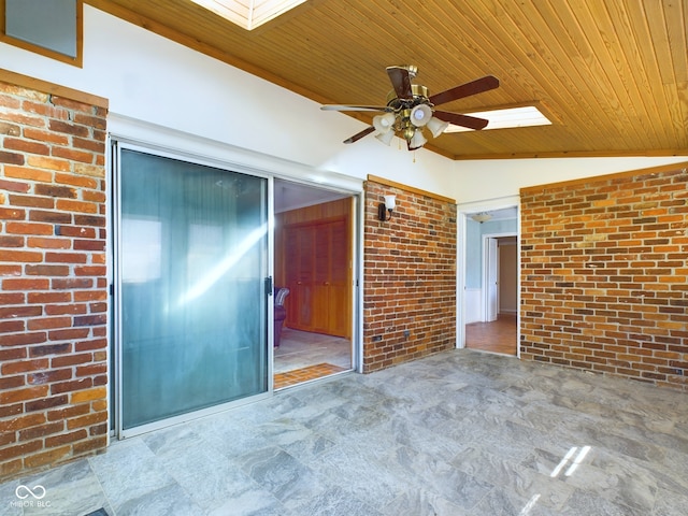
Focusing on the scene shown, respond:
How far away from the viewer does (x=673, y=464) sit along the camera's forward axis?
7.07 feet

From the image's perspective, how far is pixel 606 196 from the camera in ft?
13.3

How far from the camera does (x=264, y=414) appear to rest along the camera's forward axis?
284cm

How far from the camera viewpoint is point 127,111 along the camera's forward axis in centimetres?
236

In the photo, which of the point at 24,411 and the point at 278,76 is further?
the point at 278,76

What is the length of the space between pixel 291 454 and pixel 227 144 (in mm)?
2311

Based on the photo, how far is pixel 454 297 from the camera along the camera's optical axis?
529 centimetres

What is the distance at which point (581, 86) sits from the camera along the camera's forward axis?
8.43 ft

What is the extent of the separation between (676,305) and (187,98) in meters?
4.91

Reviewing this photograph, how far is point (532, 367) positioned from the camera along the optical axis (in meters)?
4.26

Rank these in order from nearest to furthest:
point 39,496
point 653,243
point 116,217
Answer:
1. point 39,496
2. point 116,217
3. point 653,243

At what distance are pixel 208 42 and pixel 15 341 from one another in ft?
7.64

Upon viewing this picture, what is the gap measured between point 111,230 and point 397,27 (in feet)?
7.39

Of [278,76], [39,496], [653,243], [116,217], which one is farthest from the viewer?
[653,243]

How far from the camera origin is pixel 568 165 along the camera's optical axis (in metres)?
4.30

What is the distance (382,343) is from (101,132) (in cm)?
325

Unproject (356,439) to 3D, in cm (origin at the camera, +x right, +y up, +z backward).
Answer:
(8, -124, -245)

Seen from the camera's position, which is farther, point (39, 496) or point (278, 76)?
point (278, 76)

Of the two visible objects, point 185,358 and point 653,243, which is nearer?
point 185,358

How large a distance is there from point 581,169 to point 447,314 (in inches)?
96.6

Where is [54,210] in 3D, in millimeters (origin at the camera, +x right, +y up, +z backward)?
(-1667, 275, -2055)

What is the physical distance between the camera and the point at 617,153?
13.0 feet

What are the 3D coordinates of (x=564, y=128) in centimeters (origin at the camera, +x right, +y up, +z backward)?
(215, 126, -347)
